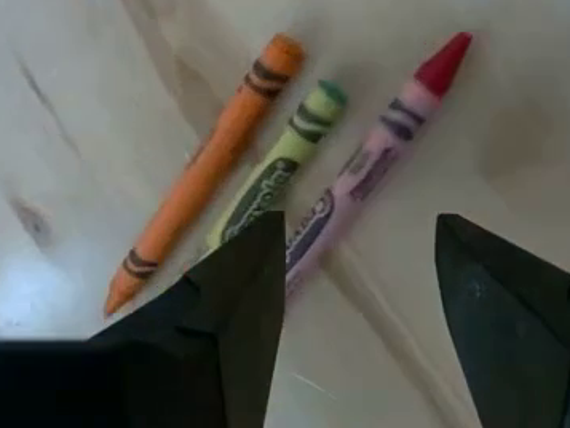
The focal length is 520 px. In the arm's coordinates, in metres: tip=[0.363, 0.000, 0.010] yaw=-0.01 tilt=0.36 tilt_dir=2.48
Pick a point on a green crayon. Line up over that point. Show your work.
Green crayon: pixel (275, 166)
Where the gripper would land: (375, 218)
Error right in the picture ≈ -0.022 m
Error up in the picture ≈ 0.013 m
Picture right, in the arm's axes = (cos(yaw), sin(yaw)) = (cos(-0.01), sin(-0.01)) = (1.000, -0.010)
Picture up, in the arm's axes = (-sin(yaw), cos(yaw)) = (0.010, 1.000)
Move = error right × picture right + error up × picture up = -0.022 × (1.000, -0.010) + 0.013 × (0.010, 1.000) = (-0.022, 0.013) m
Goal = tip + move = (0.363, 0.000) + (-0.022, 0.013) = (0.341, 0.013) m
Length of the move = √((-0.022)² + 0.013²) = 0.026 m
Lined up to begin with (within 0.02 m)? 0.026 ≥ 0.02, so no
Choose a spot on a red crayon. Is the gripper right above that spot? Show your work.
Red crayon: pixel (376, 154)
Where the gripper would land: (375, 218)
Error right in the picture ≈ 0.001 m
Error up in the picture ≈ 0.017 m
Picture right, in the arm's axes = (cos(yaw), sin(yaw)) = (cos(-0.01), sin(-0.01)) = (1.000, -0.010)
Picture up, in the arm's axes = (-sin(yaw), cos(yaw)) = (0.010, 1.000)
Move = error right × picture right + error up × picture up = 0.001 × (1.000, -0.010) + 0.017 × (0.010, 1.000) = (0.001, 0.017) m
Goal = tip + move = (0.363, 0.000) + (0.001, 0.017) = (0.364, 0.017) m
Length of the move = √(0.001² + 0.017²) = 0.017 m
Lined up (within 0.02 m)? 0.017 < 0.02, so yes
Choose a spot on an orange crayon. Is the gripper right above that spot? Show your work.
Orange crayon: pixel (203, 174)
Where the gripper would land: (375, 218)
Error right in the picture ≈ -0.040 m
Error up in the picture ≈ 0.011 m
Picture right, in the arm's axes = (cos(yaw), sin(yaw)) = (cos(-0.01), sin(-0.01)) = (1.000, -0.010)
Picture up, in the arm's axes = (-sin(yaw), cos(yaw)) = (0.010, 1.000)
Move = error right × picture right + error up × picture up = -0.040 × (1.000, -0.010) + 0.011 × (0.010, 1.000) = (-0.040, 0.011) m
Goal = tip + move = (0.363, 0.000) + (-0.040, 0.011) = (0.323, 0.011) m
Length of the move = √((-0.040)² + 0.011²) = 0.041 m
Lined up (within 0.02 m)? 0.041 ≥ 0.02, so no
